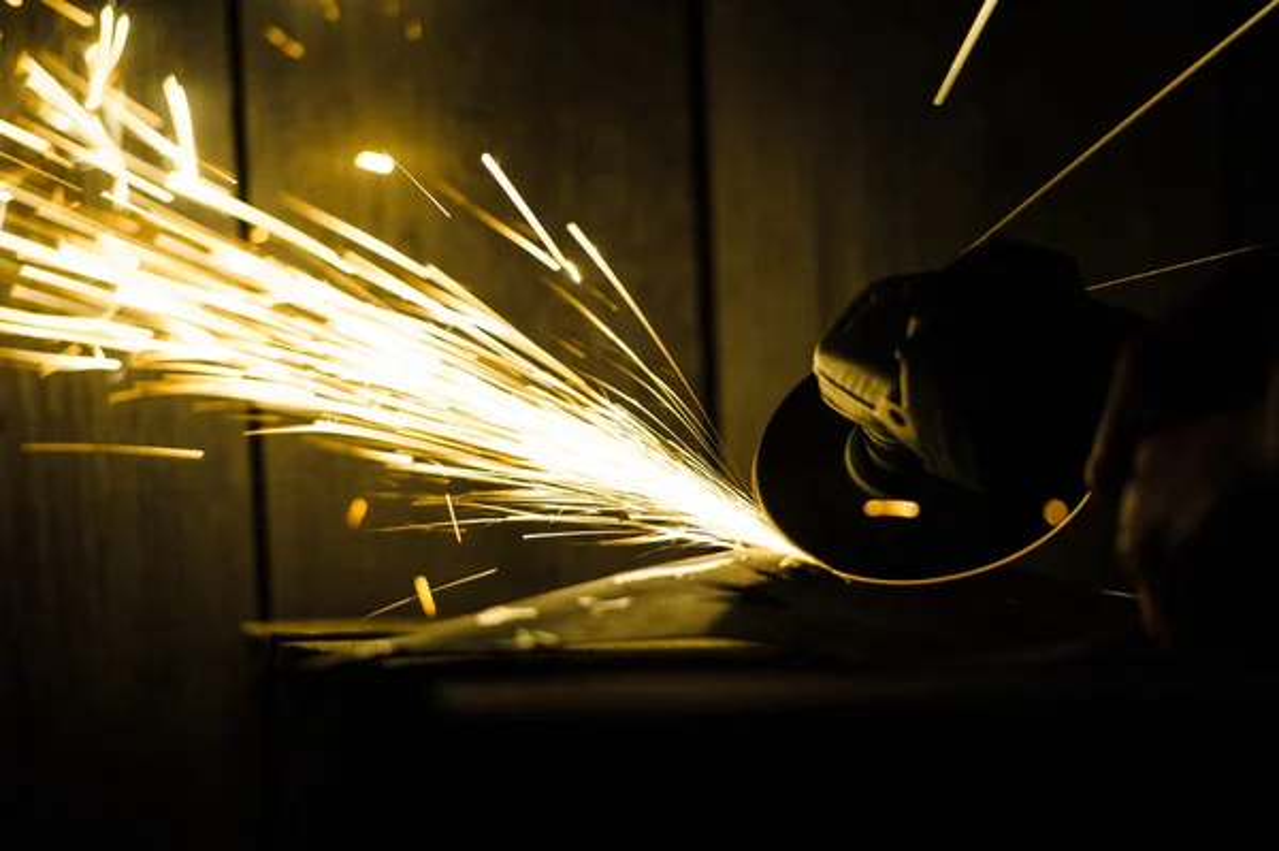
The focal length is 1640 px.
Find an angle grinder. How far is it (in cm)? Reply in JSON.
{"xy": [945, 421], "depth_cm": 52.3}
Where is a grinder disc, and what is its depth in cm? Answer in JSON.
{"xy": [885, 525], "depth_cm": 63.7}
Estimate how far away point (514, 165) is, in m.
0.752
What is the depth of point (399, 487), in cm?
76.1
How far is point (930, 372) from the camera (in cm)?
52.4
